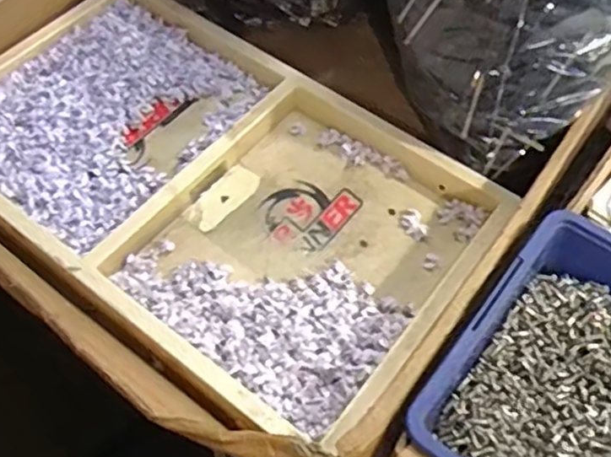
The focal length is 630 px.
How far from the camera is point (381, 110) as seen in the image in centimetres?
45.4

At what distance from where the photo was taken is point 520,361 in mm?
298

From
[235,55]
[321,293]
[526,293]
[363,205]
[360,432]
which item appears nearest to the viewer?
[360,432]

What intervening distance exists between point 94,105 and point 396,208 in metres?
0.204

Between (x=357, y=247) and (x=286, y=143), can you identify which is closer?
(x=357, y=247)

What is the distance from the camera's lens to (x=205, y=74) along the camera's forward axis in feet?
1.419

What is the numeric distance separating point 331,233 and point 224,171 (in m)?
0.078

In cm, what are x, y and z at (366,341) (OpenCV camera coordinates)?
(3.2, 5.8, 32.5)

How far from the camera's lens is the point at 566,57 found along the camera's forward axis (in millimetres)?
339

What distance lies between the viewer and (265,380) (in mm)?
314

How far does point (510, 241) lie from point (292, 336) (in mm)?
120

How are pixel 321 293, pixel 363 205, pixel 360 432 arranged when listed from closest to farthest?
pixel 360 432
pixel 321 293
pixel 363 205

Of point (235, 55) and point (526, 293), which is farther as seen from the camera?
point (235, 55)

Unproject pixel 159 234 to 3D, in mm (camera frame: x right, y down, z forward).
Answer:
(-85, 4, 365)

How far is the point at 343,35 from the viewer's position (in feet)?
1.540

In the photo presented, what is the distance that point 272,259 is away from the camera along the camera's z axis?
1.185 feet

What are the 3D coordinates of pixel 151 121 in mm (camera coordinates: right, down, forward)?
(-102, -71, 416)

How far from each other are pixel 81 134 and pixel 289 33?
176mm

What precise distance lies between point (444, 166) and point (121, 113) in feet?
0.684

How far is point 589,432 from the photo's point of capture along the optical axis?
286 millimetres

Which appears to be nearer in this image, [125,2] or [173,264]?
[173,264]

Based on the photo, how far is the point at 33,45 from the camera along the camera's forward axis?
1.389ft

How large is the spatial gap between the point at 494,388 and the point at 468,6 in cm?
19.3
